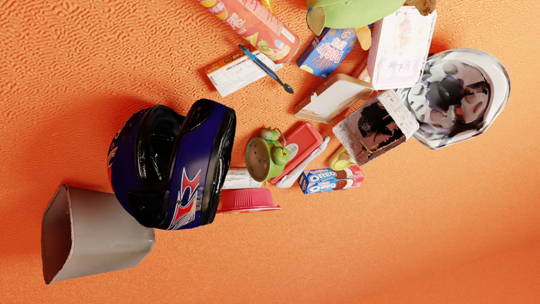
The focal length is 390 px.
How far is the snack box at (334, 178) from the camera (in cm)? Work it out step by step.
Edges: (298, 183), (363, 175)
Physical span ≈ 21.2 cm
Span in pixels = √((363 − 298)² + (183 − 175)²) = 65 px
Depth = focal length × physical span ÷ span in pixels = 390 × 21.2 ÷ 65 = 127.2 cm
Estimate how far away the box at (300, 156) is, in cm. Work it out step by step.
Edges: (316, 130), (269, 182)
Physical span ≈ 19.6 cm
Span in pixels = √((316 − 269)² + (182 − 130)²) = 70 px
Depth = focal length × physical span ÷ span in pixels = 390 × 19.6 ÷ 70 = 109.2 cm
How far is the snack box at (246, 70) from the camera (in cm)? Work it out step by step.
Edges: (219, 94), (281, 64)
Physical span ≈ 14.5 cm
Span in pixels = √((281 − 219)² + (94 − 64)²) = 69 px
Depth = focal length × physical span ÷ span in pixels = 390 × 14.5 ÷ 69 = 82.0 cm
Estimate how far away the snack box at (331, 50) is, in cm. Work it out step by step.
Edges: (351, 27), (312, 73)
Physical span ≈ 13.0 cm
Span in pixels = √((351 − 312)² + (73 − 27)²) = 60 px
Depth = focal length × physical span ÷ span in pixels = 390 × 13.0 ÷ 60 = 84.5 cm
